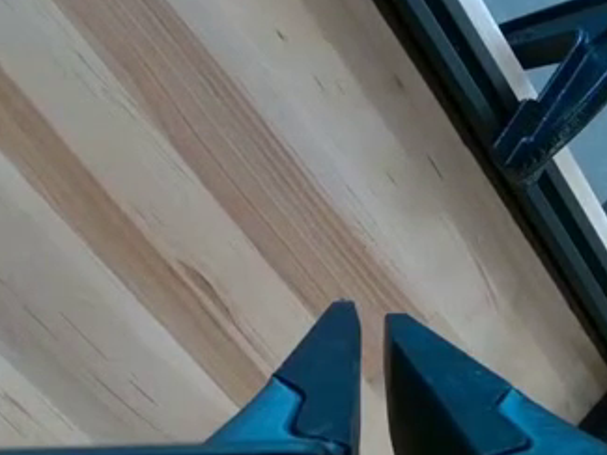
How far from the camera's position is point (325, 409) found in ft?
0.222

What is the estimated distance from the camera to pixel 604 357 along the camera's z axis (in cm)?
29.2

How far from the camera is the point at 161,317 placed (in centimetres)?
22.0

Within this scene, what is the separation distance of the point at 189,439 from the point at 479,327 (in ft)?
0.431

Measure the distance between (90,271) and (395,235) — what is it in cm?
11.8

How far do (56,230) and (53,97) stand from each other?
0.044 meters

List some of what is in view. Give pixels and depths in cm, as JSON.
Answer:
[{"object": "black frame rail", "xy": [467, 99], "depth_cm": 24.2}]

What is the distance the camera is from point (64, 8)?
0.201 metres

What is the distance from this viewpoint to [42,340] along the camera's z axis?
0.207 m

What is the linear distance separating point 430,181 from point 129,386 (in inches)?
5.59

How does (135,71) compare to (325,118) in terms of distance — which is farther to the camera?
(325,118)

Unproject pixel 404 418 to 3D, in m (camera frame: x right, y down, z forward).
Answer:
(0.015, 0.028, 0.089)

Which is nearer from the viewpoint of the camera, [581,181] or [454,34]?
[454,34]

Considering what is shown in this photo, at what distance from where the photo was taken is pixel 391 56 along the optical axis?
0.795 feet

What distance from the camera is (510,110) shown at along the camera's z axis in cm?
24.4

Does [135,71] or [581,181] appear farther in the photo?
[581,181]

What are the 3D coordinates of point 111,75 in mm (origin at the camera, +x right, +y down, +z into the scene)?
(-65, -51, 208)

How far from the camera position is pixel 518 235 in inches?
10.63
